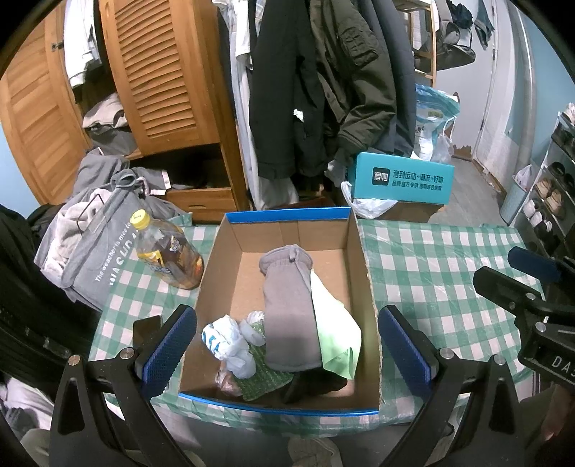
A person stands in front of the camera, facing it. Which of their hands, right or left, is nearer to the teal carton seen at [376, 175]?
Answer:
left
To set a sponge in the opposite half of the image from the yellow cap seen at [140, 218], should the robot put it in the left or right half?
Answer:
right
